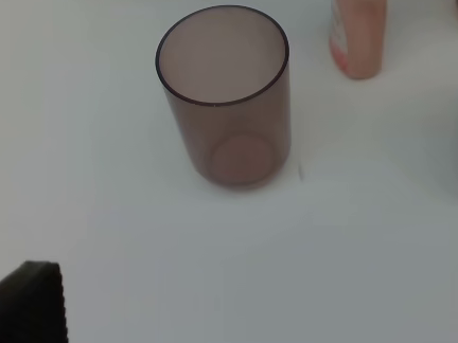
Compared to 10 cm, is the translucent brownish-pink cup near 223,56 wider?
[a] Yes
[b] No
b

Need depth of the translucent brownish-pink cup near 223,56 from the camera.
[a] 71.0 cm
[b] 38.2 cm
b

